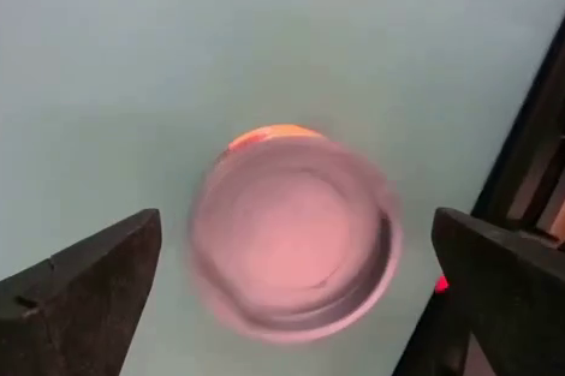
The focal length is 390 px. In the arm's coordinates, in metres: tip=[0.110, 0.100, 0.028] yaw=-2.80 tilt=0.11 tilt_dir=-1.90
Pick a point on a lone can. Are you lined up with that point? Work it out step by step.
Lone can: at (295, 232)
Going straight down, the gripper lands at: (300, 208)
Offset right in the picture ≈ -0.002 m
Offset up in the picture ≈ -0.009 m
Picture right, in the arm's axes = (cos(yaw), sin(yaw)) = (cos(-2.80), sin(-2.80)) = (-0.942, -0.335)
Picture up, in the arm's axes = (-sin(yaw), cos(yaw)) = (0.335, -0.942)
Move = offset right × picture right + offset up × picture up = -0.002 × (-0.942, -0.335) + (-0.009) × (0.335, -0.942) = (-0.001, 0.009) m
New position = tip + move = (0.110, 0.100) + (-0.001, 0.009) = (0.109, 0.109) m
Length of the move = √((-0.001)² + 0.009²) = 0.009 m
Lined up (within 0.02 m)? 0.009 < 0.02, so yes
